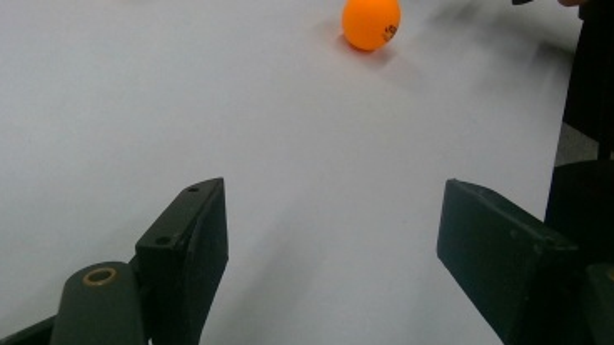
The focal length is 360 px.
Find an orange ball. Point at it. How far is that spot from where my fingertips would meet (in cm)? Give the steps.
Where the fingertips would meet: at (329, 206), depth ≈ 11.2 cm
Orange ball: at (371, 20), depth ≈ 23.6 cm
Forward = object depth - fingertip depth = 23.6 - 11.2 = 12.4 cm
Right of the fingertips ≈ 3.9 cm
Down from the fingertips ≈ -12.0 cm
Straight-line distance = sqrt(forward^2 + right^2 + down^2) = sqrt(12.4^2 + 3.9^2 + (-12.0)^2) = 17.7 cm
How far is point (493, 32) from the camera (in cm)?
33.3
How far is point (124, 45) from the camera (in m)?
0.208
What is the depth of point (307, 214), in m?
0.172
